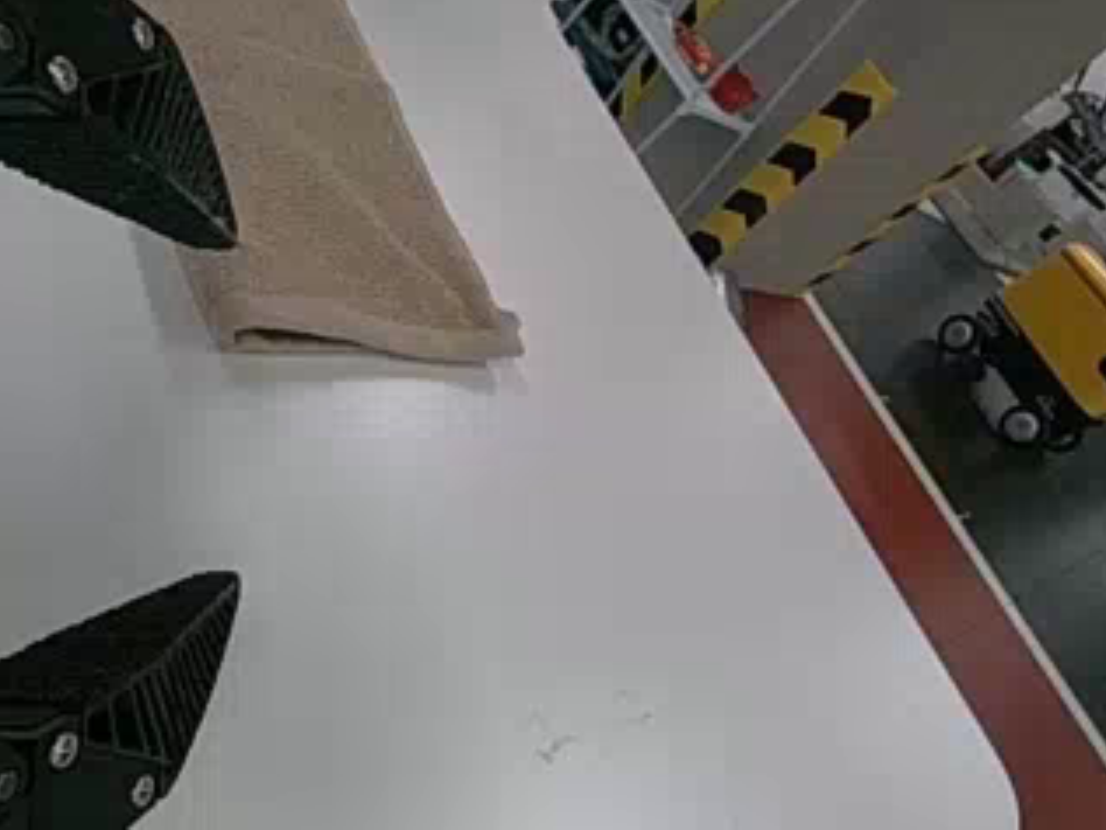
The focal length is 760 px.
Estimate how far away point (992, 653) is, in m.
2.397
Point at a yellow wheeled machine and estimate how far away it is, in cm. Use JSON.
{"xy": [1069, 351], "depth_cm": 344.7}
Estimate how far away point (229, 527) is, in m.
0.262
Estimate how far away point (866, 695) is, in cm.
42.0
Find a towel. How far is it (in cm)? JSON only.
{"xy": [351, 274], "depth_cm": 35.2}
